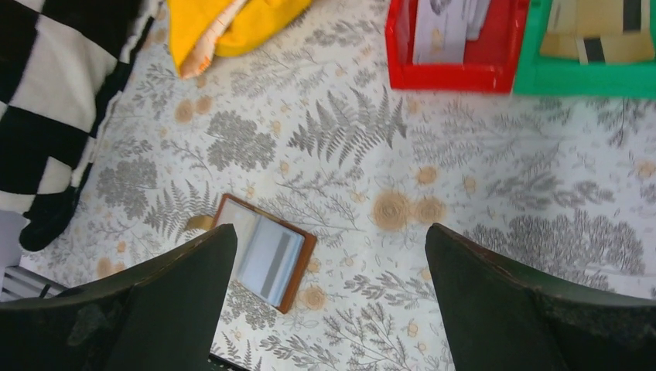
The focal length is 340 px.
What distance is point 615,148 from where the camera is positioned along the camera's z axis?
30.3 cm

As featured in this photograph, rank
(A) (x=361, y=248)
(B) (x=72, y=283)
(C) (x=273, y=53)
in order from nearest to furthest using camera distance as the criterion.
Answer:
(A) (x=361, y=248)
(C) (x=273, y=53)
(B) (x=72, y=283)

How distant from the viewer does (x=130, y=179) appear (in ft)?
1.843

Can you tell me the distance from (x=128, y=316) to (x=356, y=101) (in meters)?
0.373

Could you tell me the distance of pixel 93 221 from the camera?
0.591m

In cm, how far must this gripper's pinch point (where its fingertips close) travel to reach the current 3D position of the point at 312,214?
27.0

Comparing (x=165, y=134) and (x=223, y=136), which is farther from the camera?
(x=165, y=134)

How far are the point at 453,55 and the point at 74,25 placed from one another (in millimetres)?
547

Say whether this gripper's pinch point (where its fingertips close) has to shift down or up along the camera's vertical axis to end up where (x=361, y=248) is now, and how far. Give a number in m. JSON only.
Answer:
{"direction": "down", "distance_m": 0.050}

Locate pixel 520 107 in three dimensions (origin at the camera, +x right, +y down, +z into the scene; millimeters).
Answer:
(192, -83, 337)

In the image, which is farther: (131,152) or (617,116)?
(131,152)

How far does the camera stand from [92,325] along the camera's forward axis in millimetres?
62

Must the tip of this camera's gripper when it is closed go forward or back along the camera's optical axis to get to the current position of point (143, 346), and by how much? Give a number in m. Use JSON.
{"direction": "back", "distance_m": 0.071}

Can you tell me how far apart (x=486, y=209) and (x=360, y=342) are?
202 millimetres

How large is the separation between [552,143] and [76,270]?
754mm

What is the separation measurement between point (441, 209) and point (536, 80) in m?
0.149

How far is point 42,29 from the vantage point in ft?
1.556

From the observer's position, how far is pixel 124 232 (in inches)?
21.82

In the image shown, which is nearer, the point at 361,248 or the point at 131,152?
the point at 361,248

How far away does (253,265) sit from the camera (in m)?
0.431

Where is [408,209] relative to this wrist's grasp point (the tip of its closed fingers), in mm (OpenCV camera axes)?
(87, 4, 223)

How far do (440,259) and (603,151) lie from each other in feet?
0.919

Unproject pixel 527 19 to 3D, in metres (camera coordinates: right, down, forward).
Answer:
(0.161, -0.139, 0.272)

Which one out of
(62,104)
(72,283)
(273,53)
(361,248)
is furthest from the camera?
(72,283)

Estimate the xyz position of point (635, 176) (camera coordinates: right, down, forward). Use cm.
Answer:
(27.1, -1.1, 29.5)

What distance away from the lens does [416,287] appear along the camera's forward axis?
360 mm

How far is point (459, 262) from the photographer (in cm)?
10.9
